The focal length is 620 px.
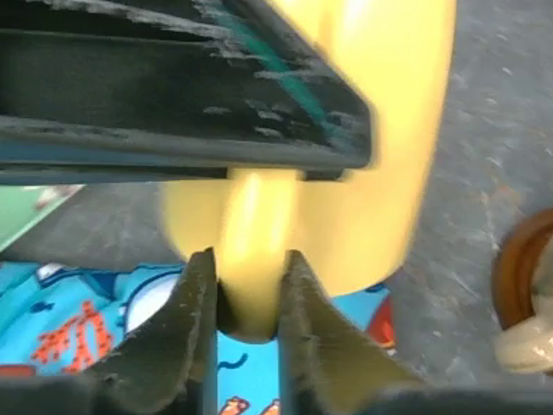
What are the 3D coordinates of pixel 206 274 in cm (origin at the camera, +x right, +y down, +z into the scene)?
(-1.4, 1.3, 12.3)

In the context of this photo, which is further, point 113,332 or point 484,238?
point 484,238

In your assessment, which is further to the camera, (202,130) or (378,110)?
(378,110)

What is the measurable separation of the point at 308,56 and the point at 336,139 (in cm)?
1.6

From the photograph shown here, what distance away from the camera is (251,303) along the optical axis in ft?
0.413

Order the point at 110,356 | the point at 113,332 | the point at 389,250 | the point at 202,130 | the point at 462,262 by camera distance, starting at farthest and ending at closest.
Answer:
the point at 462,262
the point at 113,332
the point at 389,250
the point at 202,130
the point at 110,356

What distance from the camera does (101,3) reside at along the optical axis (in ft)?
0.333

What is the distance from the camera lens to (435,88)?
14.7 cm

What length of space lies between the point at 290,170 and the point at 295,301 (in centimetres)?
2.8

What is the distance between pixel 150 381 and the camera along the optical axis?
0.243ft

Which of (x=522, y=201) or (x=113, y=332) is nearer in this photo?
(x=113, y=332)

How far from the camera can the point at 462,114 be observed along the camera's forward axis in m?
0.419

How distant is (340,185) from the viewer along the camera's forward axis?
0.149 m

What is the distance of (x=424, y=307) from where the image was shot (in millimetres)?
382

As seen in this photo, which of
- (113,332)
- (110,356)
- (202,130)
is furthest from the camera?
(113,332)

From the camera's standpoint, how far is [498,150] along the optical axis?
16.37 inches

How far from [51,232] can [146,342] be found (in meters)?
0.296

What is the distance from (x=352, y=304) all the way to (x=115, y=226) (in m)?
0.146

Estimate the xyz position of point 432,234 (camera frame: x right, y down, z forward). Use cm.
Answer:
(9.8, 1.7, 39.5)

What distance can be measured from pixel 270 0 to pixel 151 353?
6.9 cm

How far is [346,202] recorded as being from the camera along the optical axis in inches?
5.95

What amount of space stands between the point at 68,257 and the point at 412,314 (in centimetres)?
20.8

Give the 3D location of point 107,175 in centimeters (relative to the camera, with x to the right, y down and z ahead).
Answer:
(-3.4, -0.7, 12.5)
